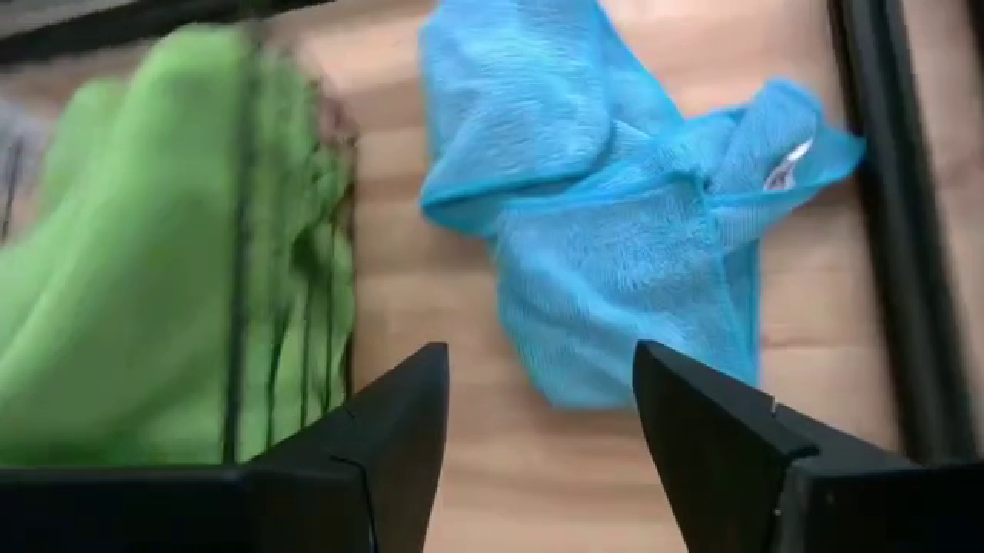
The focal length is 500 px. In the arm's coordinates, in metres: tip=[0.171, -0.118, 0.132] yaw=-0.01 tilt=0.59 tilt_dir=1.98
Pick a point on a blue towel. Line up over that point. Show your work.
Blue towel: pixel (620, 197)
Spot straight below the gripper: (596, 364)
Error right in the picture: about 0.014 m
Error up in the picture: about 0.078 m
Picture right, in the arm's axes = (cos(yaw), sin(yaw)) = (cos(-0.01), sin(-0.01)) = (1.000, -0.010)
Picture up, in the arm's axes = (-sin(yaw), cos(yaw)) = (0.010, 1.000)
Move = error right * picture right + error up * picture up = 0.014 * (1.000, -0.010) + 0.078 * (0.010, 1.000) = (0.015, 0.078) m
Target = tip + move = (0.171, -0.118) + (0.015, 0.078) = (0.186, -0.040) m
Length of the move = sqrt(0.015^2 + 0.078^2) = 0.079 m
Lined up to begin with (within 0.02 m)? 0.079 >= 0.02, so no
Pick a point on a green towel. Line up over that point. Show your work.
Green towel: pixel (117, 268)
Spot straight below the gripper: (596, 364)
Error right in the picture: about -0.159 m
Error up in the picture: about 0.033 m
Picture right, in the arm's axes = (cos(yaw), sin(yaw)) = (cos(-0.01), sin(-0.01)) = (1.000, -0.010)
Picture up, in the arm's axes = (-sin(yaw), cos(yaw)) = (0.010, 1.000)
Move = error right * picture right + error up * picture up = -0.159 * (1.000, -0.010) + 0.033 * (0.010, 1.000) = (-0.159, 0.035) m
Target = tip + move = (0.171, -0.118) + (-0.159, 0.035) = (0.012, -0.083) m
Length of the move = sqrt((-0.159)^2 + 0.035^2) = 0.163 m
Lined up to begin with (within 0.02 m)? 0.163 >= 0.02, so no
